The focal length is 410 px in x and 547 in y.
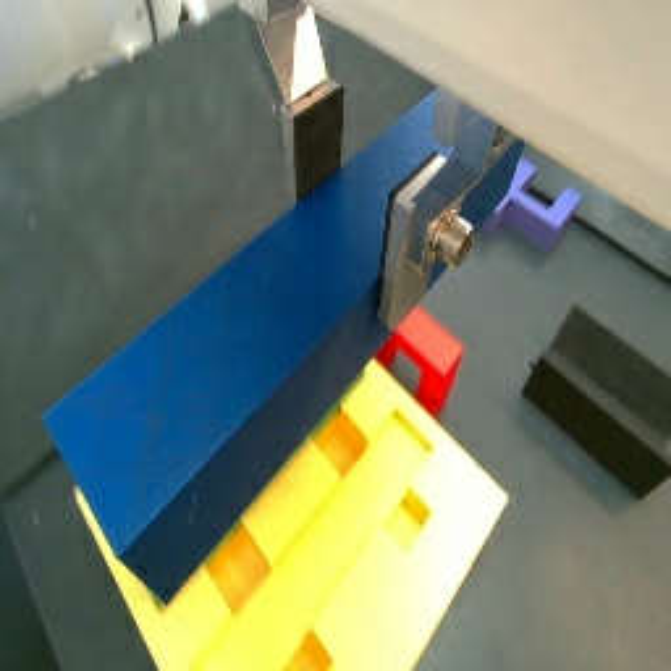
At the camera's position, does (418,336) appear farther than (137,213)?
No

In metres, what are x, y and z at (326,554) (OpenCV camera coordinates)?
(-0.001, 0.117, 0.297)

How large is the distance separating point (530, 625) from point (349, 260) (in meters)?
0.294

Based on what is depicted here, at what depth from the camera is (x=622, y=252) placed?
51.2 cm

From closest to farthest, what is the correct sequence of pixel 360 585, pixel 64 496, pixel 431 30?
pixel 431 30 → pixel 360 585 → pixel 64 496

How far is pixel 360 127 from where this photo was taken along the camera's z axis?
0.548 meters

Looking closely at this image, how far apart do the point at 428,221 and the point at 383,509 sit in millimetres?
229

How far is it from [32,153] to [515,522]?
0.483 meters

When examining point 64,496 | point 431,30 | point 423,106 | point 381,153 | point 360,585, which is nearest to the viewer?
point 431,30

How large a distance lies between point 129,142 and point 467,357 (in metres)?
0.378

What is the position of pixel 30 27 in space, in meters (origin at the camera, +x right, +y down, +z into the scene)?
(-0.518, -0.407, 0.710)

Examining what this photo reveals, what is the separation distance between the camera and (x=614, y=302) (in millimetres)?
472

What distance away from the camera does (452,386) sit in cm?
41.8

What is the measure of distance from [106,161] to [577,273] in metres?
0.529

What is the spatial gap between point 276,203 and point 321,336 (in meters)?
0.379

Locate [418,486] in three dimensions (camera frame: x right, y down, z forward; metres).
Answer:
(0.069, 0.084, 0.312)

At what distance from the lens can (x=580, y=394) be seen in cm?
36.2

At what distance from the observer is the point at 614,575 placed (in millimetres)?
333

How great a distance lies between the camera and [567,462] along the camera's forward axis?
0.379m

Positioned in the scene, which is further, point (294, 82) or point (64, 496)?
point (64, 496)

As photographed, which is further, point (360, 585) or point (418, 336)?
point (418, 336)

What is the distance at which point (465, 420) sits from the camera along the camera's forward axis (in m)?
0.399

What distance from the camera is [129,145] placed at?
1.301 feet
